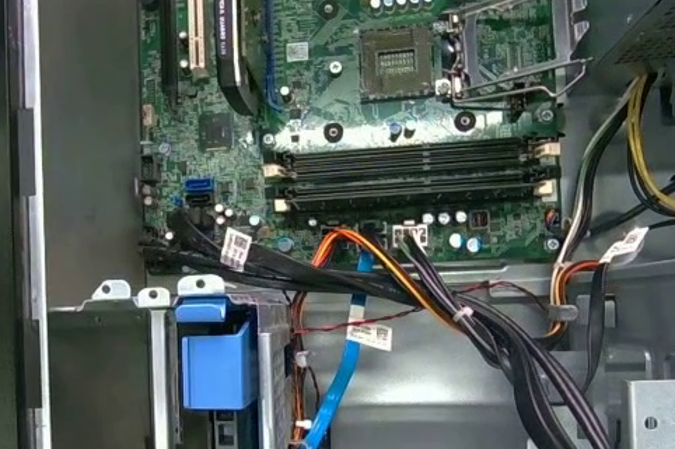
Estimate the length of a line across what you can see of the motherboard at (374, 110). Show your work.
Actual span ≈ 24.6 cm
Opposite edges: (142, 110), (562, 110)
Apparent span = 562 − 142 = 420 px
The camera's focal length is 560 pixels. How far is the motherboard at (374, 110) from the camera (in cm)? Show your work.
Depth = focal length × actual span / apparent span = 560 × 24.6 / 420 = 32.8 cm
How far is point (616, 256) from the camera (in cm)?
23.8
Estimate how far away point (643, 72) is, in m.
0.287
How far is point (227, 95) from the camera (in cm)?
28.7
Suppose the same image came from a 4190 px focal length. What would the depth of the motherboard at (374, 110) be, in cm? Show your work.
Depth = focal length × actual span / apparent span = 4190 × 24.6 / 420 = 245.4 cm
